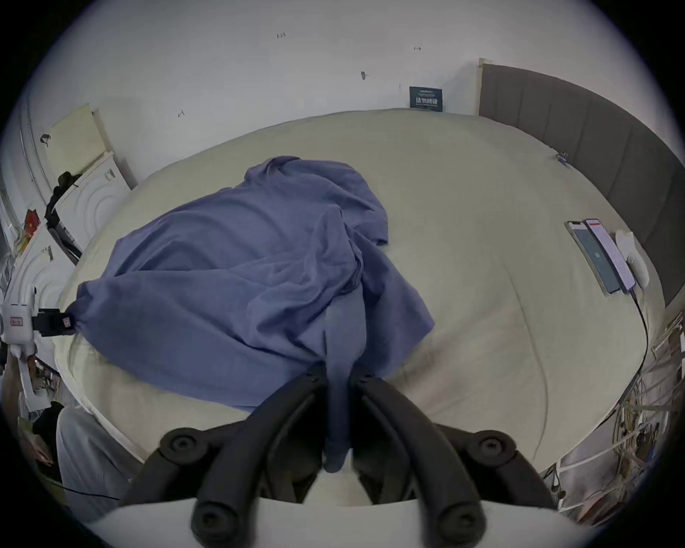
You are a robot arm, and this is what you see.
Of the pair the spot at 343,159 and the spot at 430,134, the one farther out is the spot at 430,134.
The camera is separated from the spot at 322,98 by 75 centimetres.
Of the two, the spot at 262,224 and the spot at 461,341, the one nearest the camera is the spot at 461,341.
From the lens, the spot at 405,329 is about 14 centimetres away.
The spot at 453,149 appears at a camera distance of 35 centimetres.
The distance of the spot at 262,224 from the spot at 343,159 is about 21 centimetres.
